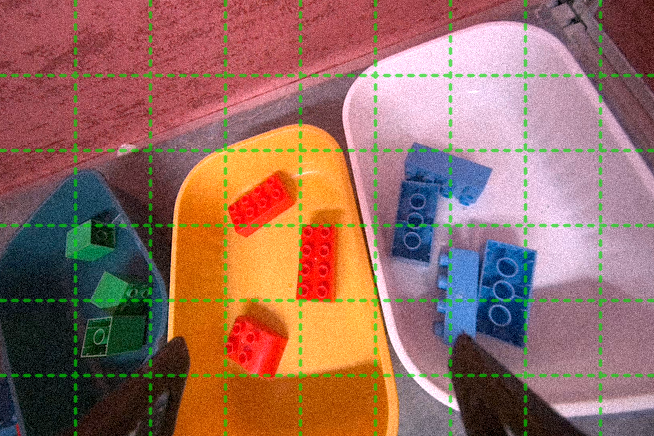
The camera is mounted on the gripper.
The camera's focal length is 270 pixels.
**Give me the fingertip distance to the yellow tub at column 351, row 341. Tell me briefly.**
roughly 15.1 centimetres

